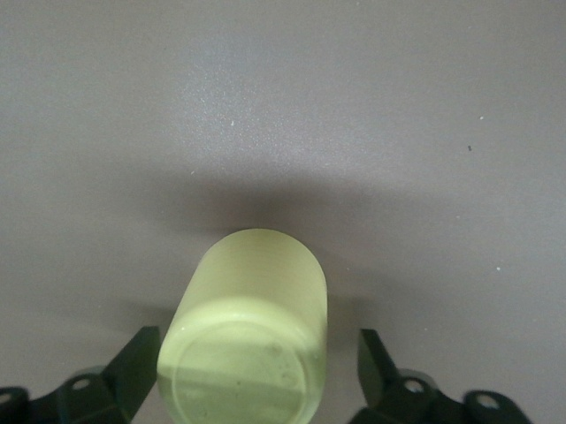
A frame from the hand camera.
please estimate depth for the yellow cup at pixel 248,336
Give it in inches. 4.2 in.
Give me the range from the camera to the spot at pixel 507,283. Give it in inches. 7.4 in.
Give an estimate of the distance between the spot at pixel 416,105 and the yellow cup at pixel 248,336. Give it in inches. 5.6 in.
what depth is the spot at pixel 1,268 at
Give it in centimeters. 18.9 cm.
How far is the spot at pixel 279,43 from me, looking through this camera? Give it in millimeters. 174 mm.
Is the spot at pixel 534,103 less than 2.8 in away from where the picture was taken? Nope.
